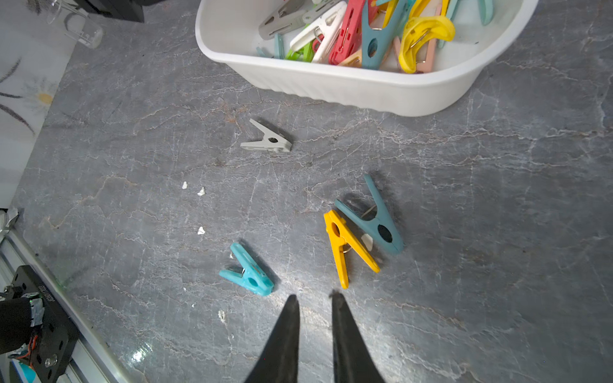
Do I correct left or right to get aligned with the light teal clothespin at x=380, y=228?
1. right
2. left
1
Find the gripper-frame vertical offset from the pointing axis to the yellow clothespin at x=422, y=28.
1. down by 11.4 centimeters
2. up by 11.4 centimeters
2
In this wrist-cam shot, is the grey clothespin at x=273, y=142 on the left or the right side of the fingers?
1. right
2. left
2
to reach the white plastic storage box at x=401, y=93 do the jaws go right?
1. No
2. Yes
2
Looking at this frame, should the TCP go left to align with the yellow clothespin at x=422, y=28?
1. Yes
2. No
2
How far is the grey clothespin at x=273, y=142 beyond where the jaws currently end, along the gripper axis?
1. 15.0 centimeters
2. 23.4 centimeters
1
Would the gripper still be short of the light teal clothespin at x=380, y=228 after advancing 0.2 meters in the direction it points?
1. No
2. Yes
1
